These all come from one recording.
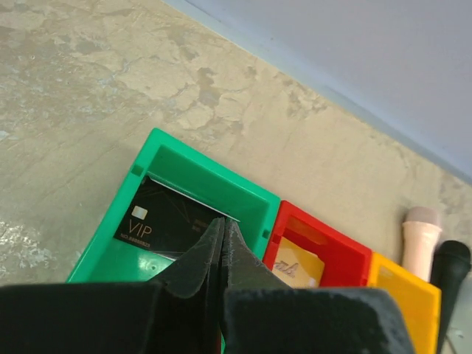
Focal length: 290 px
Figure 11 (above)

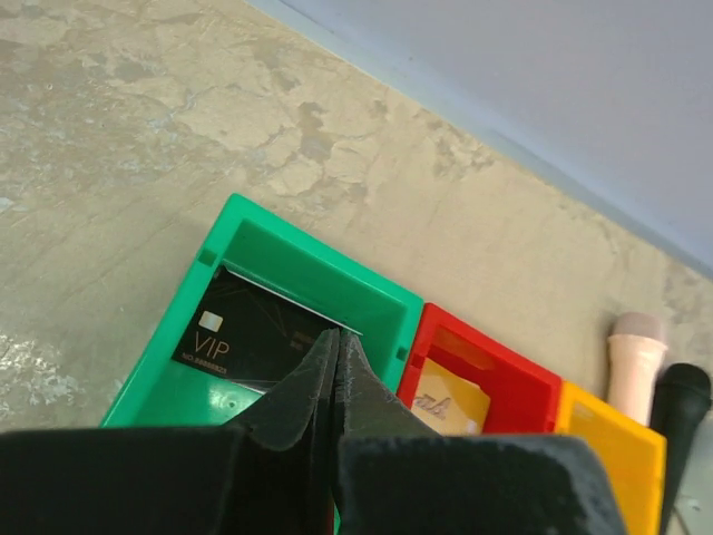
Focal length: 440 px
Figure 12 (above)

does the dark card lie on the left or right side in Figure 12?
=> Left
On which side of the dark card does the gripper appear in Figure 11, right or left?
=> Right
